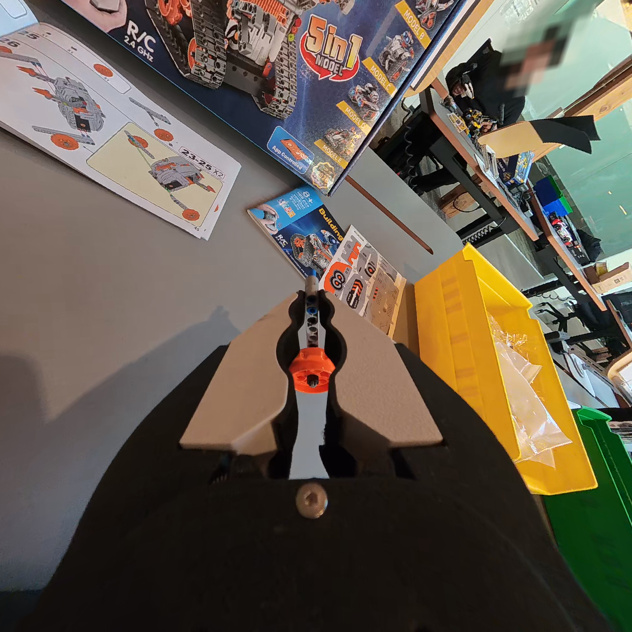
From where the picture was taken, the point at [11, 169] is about 0.6 feet away.
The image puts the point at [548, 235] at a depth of 6.1 feet.
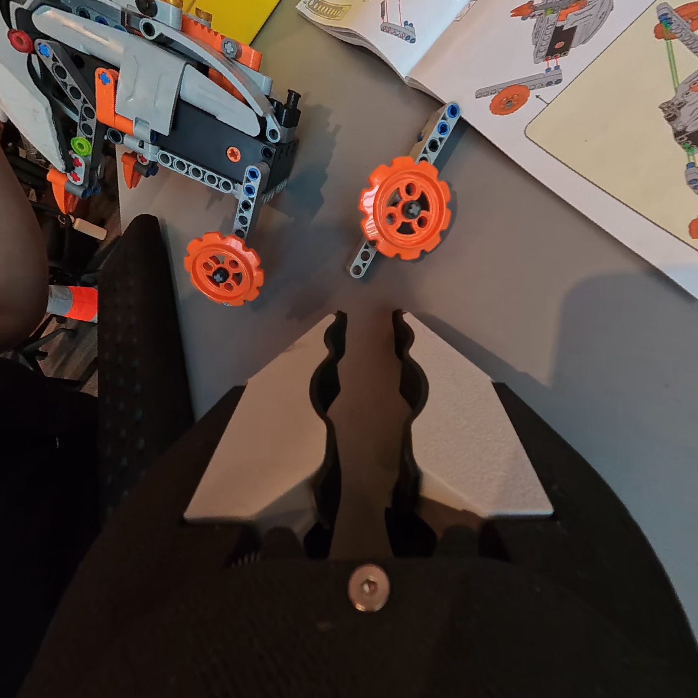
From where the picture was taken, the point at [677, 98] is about 0.3 feet away.
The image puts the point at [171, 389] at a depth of 0.8 feet.
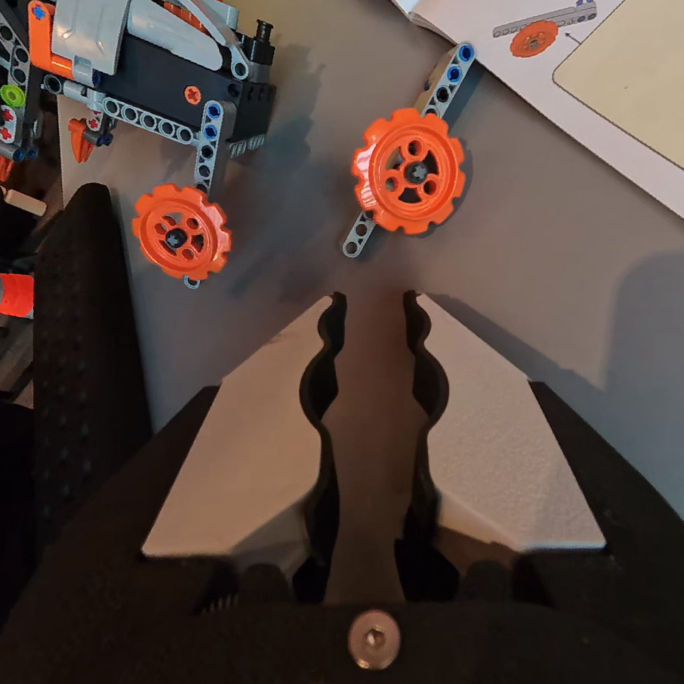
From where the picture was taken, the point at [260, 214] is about 0.8 feet away.
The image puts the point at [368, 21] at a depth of 0.7 feet.
